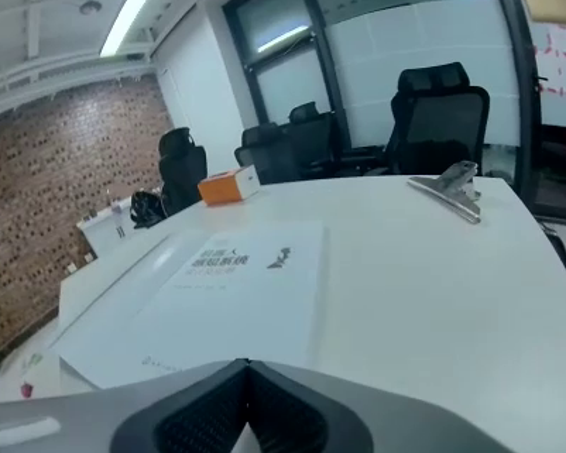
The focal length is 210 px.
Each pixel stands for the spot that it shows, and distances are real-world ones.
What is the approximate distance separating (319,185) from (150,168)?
2.919m

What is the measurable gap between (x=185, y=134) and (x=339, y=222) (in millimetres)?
1361

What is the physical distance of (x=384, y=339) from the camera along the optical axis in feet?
0.387

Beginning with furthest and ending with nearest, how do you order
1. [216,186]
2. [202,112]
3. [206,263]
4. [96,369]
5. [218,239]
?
[202,112]
[216,186]
[218,239]
[206,263]
[96,369]

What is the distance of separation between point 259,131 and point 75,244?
242.3 centimetres

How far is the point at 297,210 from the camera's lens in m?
0.363

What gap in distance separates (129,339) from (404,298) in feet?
0.782

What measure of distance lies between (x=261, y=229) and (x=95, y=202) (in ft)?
9.159

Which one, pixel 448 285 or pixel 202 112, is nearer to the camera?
pixel 448 285

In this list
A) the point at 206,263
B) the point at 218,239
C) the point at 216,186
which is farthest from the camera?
the point at 216,186

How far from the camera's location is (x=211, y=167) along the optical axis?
2.802 meters

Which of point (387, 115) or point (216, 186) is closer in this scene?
point (216, 186)

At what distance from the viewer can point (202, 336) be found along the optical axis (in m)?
0.145

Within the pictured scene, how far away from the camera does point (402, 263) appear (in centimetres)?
18.0

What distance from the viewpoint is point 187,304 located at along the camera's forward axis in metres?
0.186

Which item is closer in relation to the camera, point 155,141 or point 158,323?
point 158,323

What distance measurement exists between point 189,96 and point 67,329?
301.4cm

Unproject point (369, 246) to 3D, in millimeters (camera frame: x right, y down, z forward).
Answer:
(90, 19, 218)

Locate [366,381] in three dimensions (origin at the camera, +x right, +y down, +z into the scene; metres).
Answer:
(0.048, 0.082, 0.096)

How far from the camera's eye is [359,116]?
75.22 inches

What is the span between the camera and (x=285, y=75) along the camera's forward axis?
2045 millimetres

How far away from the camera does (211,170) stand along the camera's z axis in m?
2.824

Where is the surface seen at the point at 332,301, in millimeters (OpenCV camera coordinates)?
(40, 57, 159)
